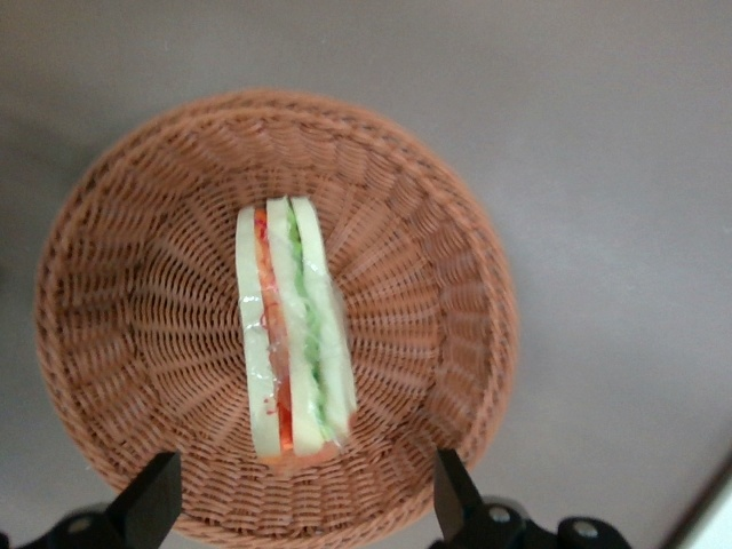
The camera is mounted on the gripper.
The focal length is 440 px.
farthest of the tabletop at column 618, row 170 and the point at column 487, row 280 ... the tabletop at column 618, row 170
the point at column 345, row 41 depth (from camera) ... 28.6 cm
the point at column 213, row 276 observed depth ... 29.9 cm
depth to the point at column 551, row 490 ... 34.2 cm
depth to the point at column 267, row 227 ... 26.3 cm
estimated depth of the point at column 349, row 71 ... 28.9 cm
